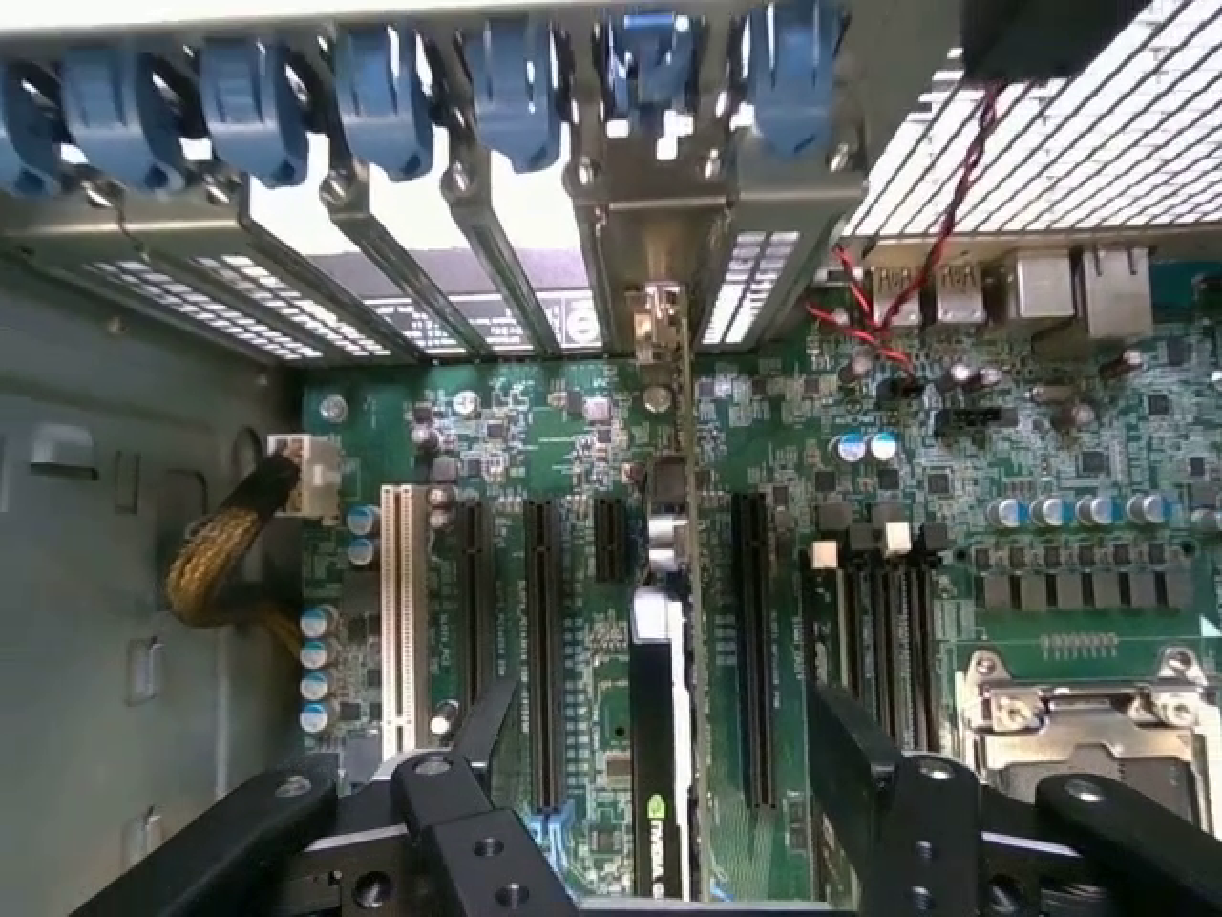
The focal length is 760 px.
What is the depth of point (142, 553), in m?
0.168
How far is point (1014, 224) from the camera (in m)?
0.185
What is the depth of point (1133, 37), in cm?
11.4
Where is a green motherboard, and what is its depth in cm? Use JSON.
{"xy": [499, 440], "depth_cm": 22.8}
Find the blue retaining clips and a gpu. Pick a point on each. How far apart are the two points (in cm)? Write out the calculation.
Blue retaining clips: at (518, 86), depth ≈ 10.1 cm
Gpu: at (659, 709), depth ≈ 15.4 cm
Gap across the image ≈ 10.3 cm
Depth gap = 15.4 - 10.1 = 5.3 cm
Distance = √(gap across the image² + depth gap²) = √(10.3² + 5.3²) = 11.6 cm
